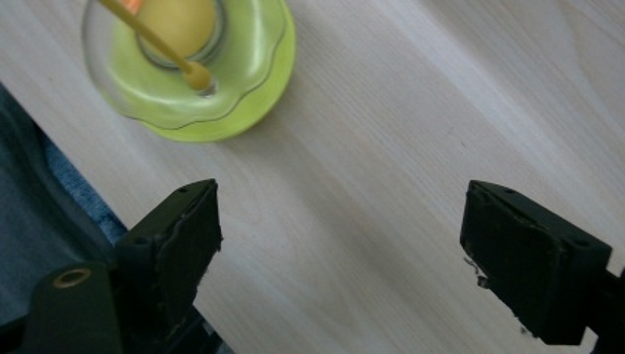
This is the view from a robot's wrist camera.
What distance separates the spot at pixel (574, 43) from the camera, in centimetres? 16.4 cm
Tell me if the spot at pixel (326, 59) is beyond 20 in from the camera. No
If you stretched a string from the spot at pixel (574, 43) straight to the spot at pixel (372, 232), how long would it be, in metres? 0.143 m
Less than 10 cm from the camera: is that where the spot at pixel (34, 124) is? No
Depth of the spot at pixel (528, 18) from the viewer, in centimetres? 16.6 cm
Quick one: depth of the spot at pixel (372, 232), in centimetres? 17.2 cm
